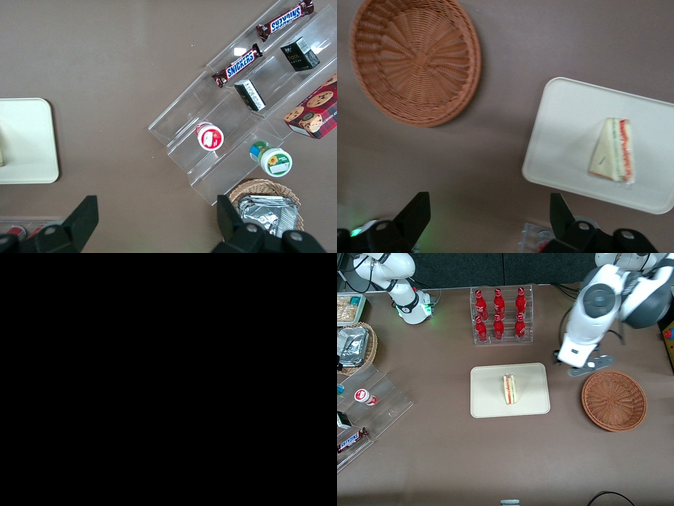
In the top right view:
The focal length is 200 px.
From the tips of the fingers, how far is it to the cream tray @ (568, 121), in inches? 14.1in.
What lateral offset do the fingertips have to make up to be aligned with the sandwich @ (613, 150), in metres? Right 0.233m.
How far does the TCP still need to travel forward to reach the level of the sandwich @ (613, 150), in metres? 0.252m.
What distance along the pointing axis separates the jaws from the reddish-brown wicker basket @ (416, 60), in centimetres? 33.9cm.
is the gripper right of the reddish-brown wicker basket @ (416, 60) Yes.
